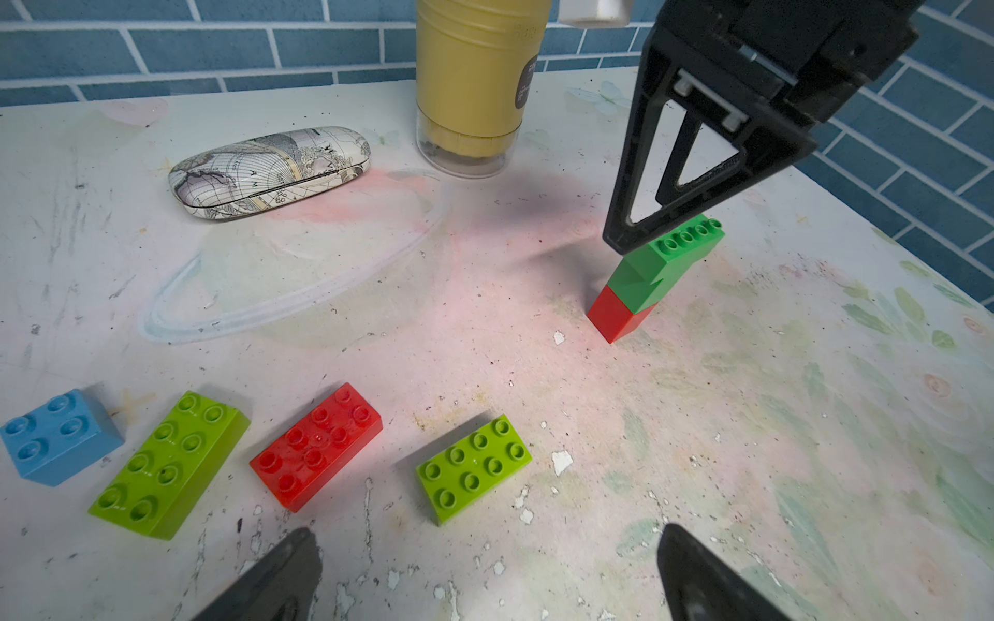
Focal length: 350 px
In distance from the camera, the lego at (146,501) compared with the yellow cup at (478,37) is closer.
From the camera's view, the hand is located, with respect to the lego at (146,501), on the right.
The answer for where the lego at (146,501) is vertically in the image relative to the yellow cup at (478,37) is down.
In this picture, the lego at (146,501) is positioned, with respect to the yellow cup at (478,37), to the left.
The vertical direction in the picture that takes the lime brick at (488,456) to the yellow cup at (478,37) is up.
